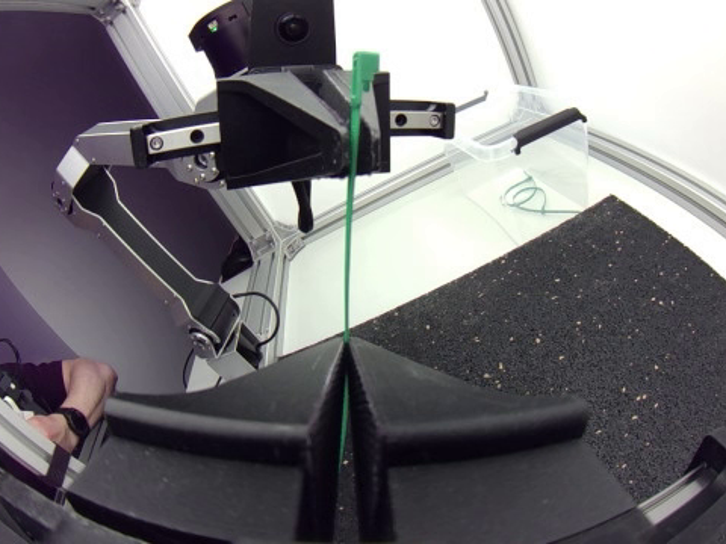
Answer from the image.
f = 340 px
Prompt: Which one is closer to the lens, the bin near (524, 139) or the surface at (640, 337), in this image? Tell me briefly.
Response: The surface at (640, 337), I think.

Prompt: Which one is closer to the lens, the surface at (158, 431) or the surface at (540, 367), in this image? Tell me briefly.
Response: The surface at (158, 431), I think.

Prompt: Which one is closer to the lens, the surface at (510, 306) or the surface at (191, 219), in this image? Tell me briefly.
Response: The surface at (510, 306), I think.

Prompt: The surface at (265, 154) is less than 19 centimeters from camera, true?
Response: Yep.

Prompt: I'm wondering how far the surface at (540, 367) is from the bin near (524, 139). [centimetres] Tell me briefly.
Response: Estimated: 25.3 centimeters.

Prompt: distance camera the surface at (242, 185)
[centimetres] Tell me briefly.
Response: The camera is 13.5 centimeters from the surface at (242, 185).

